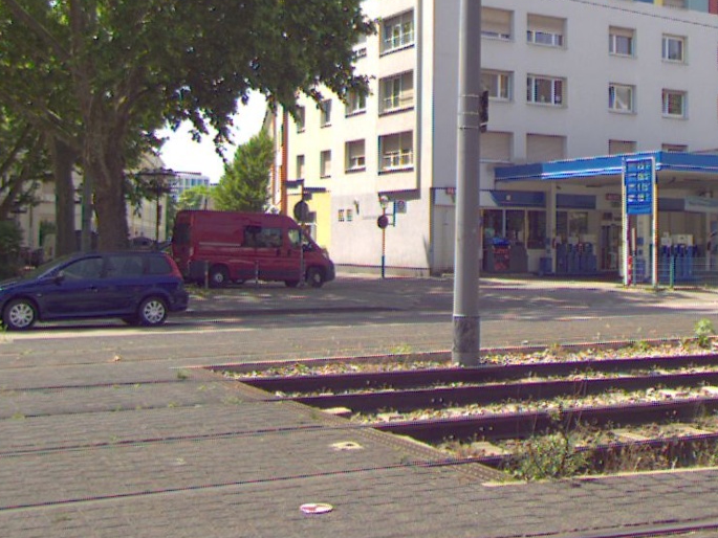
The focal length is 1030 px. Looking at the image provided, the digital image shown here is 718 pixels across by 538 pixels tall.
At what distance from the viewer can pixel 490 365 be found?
12154mm

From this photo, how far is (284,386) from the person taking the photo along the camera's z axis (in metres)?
10.9

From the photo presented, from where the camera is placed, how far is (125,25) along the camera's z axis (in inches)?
1118

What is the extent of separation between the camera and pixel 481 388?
10.4m

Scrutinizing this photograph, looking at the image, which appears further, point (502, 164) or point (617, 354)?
point (502, 164)

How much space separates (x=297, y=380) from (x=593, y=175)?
39512mm

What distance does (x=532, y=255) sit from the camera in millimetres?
49457

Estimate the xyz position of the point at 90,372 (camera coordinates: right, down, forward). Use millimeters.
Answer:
(-2635, 974, 10521)

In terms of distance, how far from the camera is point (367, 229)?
51.8 meters

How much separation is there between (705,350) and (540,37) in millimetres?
37623

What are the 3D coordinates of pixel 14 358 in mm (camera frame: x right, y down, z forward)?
(-3846, 954, 11956)

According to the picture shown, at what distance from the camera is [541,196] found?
49268mm

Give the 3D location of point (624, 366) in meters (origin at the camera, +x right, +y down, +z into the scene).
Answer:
(3.27, 1.16, 12.56)

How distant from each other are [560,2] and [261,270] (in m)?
23.5

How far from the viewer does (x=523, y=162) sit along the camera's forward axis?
45.7 m

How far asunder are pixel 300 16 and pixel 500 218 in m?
25.6

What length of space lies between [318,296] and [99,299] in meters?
8.58

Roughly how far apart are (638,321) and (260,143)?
175 ft

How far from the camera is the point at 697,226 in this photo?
5346 centimetres

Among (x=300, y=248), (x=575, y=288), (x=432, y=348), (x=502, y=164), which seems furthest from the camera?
(x=502, y=164)

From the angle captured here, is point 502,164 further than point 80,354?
Yes

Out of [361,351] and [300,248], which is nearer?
[361,351]

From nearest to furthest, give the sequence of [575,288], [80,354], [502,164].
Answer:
[80,354] → [575,288] → [502,164]
